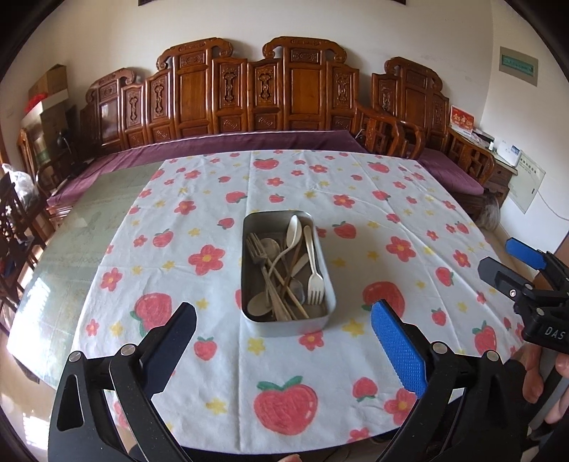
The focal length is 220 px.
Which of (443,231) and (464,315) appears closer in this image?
(464,315)

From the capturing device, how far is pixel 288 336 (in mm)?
287

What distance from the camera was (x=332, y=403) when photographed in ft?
0.719

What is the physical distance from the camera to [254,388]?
23.3 centimetres

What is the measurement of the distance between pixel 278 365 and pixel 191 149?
1128 mm

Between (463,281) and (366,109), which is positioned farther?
(366,109)

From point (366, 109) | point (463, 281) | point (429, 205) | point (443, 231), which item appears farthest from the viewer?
point (366, 109)

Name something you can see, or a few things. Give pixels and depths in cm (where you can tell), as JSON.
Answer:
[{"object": "grey metal tin", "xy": [329, 284], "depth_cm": 29.4}, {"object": "carved wooden bench", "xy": [256, 96], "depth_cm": 111.4}, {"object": "white cloth", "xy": [285, 359], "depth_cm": 26.4}, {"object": "metal fork", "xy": [257, 249], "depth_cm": 37.8}, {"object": "white spoon", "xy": [292, 231], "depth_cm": 39.0}, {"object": "counter", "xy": [64, 256]}]

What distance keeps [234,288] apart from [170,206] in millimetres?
303

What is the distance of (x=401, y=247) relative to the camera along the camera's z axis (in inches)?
16.32

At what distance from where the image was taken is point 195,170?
625 millimetres

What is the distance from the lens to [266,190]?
1.770 ft

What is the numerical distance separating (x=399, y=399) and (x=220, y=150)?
3.727ft

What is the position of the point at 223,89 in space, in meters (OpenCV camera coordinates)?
(-0.374, -0.935, 1.069)

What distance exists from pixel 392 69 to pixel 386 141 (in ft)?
2.423

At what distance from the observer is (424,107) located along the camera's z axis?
3.689 ft

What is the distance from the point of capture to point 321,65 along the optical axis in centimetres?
101.2

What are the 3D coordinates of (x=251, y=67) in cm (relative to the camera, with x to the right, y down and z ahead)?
(-19.5, -105.9, 100.8)
